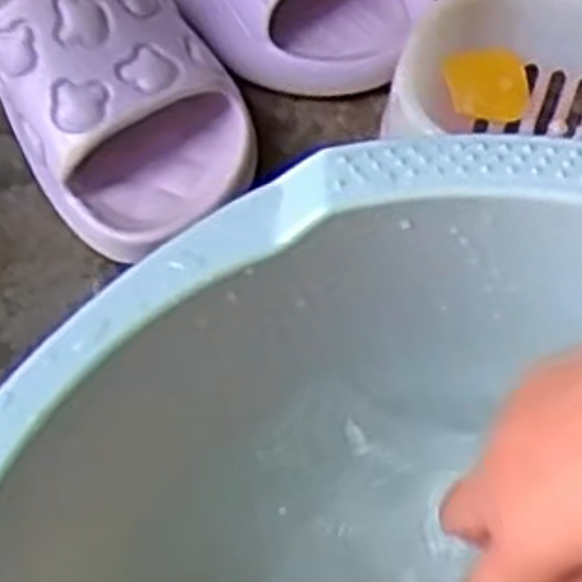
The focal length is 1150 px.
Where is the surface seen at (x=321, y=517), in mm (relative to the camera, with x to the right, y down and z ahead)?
(12, 88, 447)

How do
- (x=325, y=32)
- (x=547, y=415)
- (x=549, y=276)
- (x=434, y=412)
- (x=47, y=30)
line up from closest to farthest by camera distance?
1. (x=547, y=415)
2. (x=549, y=276)
3. (x=434, y=412)
4. (x=47, y=30)
5. (x=325, y=32)

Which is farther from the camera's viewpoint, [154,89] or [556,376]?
[154,89]

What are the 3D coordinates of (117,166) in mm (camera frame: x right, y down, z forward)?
(-82, -59, 556)

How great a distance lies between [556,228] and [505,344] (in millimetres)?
73

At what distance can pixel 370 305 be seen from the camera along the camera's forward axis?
41.7 centimetres

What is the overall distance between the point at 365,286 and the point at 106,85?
19.4 cm

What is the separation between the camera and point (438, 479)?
0.45m

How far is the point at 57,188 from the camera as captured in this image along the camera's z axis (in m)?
0.55

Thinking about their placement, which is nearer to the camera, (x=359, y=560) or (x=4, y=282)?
(x=359, y=560)

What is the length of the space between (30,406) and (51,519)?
0.287 feet

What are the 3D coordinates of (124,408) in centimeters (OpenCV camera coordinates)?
(-6.1, 4.3, 42.5)

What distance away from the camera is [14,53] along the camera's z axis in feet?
1.78

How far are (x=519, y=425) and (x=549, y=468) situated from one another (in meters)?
0.02

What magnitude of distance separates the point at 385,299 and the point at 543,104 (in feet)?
0.68

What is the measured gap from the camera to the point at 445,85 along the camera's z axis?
0.55 metres

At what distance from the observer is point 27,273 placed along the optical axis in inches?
21.85

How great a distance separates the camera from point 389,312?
1.383 ft

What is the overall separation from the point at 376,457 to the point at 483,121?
0.634ft

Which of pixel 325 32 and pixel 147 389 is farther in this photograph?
pixel 325 32

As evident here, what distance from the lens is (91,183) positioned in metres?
0.55

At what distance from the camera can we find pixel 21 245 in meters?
0.56

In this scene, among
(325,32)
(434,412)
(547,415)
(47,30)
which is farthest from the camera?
(325,32)
